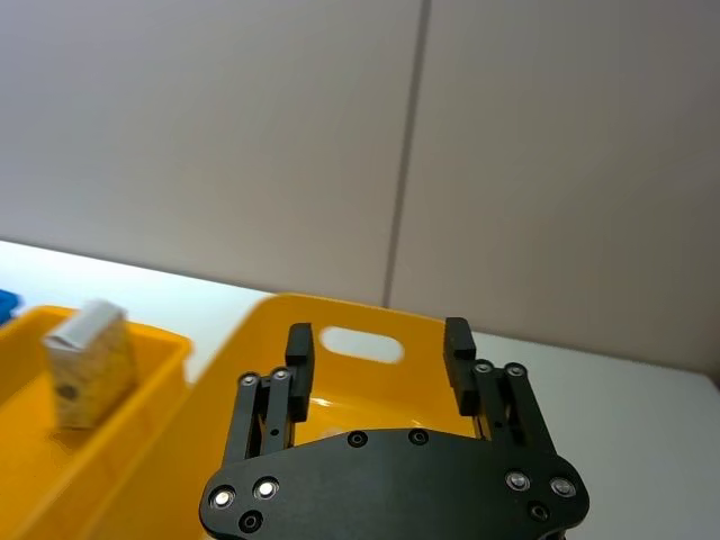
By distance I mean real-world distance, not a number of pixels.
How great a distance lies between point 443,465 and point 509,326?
0.540m

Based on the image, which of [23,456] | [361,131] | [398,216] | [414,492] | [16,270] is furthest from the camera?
[16,270]

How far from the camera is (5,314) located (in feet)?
1.459

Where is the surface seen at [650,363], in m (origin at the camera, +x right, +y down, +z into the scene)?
(0.399, 0.132, 0.606)

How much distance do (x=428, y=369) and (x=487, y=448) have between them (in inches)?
12.90

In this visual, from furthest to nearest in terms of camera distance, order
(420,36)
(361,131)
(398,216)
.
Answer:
(398,216) → (361,131) → (420,36)

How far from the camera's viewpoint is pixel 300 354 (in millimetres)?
158

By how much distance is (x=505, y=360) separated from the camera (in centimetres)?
57.5

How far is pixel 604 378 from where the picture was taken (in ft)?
1.854

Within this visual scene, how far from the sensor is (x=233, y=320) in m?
0.579

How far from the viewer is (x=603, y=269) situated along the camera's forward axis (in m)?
0.549

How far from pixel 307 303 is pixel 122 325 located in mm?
172

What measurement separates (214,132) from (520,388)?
1.670ft

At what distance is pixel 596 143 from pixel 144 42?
1.721ft

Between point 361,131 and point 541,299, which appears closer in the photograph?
point 361,131

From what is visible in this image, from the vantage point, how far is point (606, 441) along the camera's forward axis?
1.563ft

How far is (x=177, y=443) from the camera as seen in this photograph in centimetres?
29.7

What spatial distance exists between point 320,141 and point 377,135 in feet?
0.231

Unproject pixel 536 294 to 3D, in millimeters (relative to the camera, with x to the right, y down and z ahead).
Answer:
(231, 34, 584)

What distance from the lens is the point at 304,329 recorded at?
170 mm

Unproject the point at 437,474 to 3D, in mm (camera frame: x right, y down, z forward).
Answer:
(19, 51, 109)

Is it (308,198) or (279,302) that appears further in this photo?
(308,198)

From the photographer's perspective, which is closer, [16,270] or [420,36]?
[420,36]
